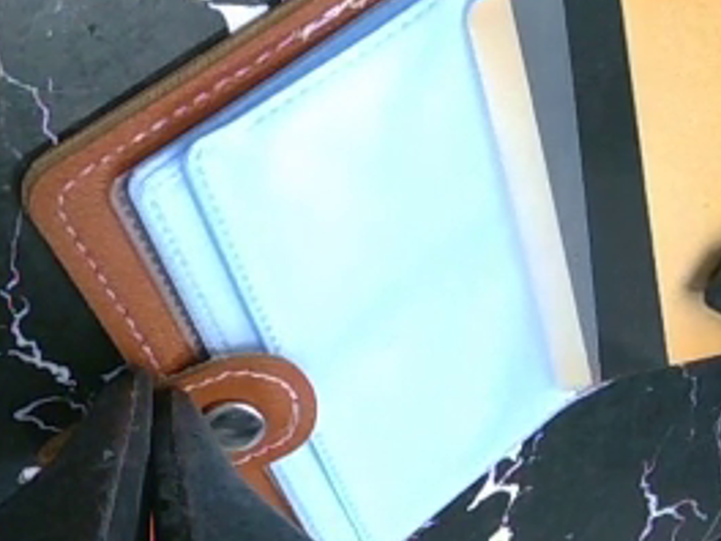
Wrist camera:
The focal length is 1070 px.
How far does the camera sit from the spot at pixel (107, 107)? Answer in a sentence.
The distance from the camera to the spot at pixel (107, 107) is 12.2 cm.
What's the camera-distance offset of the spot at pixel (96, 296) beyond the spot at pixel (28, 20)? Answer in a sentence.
The offset in depth of the spot at pixel (96, 296) relative to the spot at pixel (28, 20) is 2.0 cm.
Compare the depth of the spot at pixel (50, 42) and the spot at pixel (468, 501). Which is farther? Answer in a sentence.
As for the spot at pixel (50, 42) and the spot at pixel (468, 501), the farther away is the spot at pixel (468, 501).
